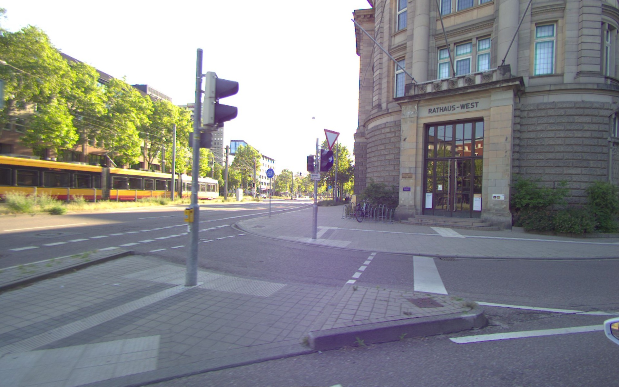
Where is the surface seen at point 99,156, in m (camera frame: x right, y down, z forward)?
(-39.65, -7.00, 59.22)

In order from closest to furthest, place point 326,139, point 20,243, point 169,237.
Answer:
point 20,243, point 169,237, point 326,139

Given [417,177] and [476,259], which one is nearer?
[476,259]

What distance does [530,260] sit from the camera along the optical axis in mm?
8033

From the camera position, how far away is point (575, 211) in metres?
13.7

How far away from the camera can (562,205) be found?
14.7 meters

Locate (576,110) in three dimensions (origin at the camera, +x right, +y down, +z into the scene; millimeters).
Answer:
(12948, -3993, 15527)

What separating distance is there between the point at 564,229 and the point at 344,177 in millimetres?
50987

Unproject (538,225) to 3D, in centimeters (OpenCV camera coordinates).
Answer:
(1014, 126, 1418)

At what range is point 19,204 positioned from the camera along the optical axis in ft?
43.8

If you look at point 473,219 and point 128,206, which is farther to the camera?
point 128,206

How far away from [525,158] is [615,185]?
205 inches

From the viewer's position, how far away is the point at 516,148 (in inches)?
643

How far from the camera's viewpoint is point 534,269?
6979 millimetres

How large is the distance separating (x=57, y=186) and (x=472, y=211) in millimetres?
31421

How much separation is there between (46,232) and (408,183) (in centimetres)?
1615

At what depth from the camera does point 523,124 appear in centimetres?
1602

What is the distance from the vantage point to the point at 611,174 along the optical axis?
54.4ft

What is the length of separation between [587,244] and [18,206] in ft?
72.6

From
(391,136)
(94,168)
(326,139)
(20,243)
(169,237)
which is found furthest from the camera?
(94,168)

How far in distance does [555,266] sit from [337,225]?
8375mm

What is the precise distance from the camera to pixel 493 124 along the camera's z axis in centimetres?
1573

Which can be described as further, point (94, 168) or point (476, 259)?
point (94, 168)
